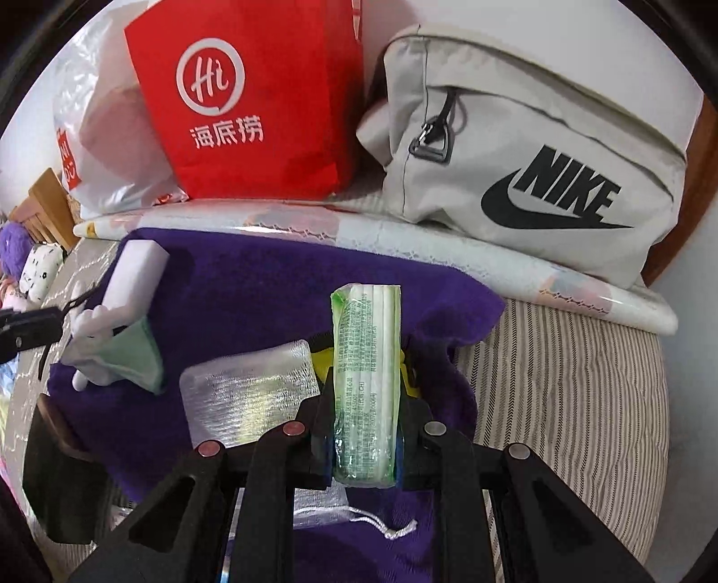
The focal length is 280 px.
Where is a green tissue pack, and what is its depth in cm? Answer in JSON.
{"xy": [366, 381], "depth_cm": 9.0}
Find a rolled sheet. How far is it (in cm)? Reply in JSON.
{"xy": [448, 250], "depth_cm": 19.2}
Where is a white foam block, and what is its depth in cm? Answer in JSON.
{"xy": [134, 273], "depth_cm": 17.8}
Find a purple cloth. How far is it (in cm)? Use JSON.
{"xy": [278, 287], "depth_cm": 20.7}
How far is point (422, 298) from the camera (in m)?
0.174
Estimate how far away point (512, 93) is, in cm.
13.3
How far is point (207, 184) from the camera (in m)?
0.272
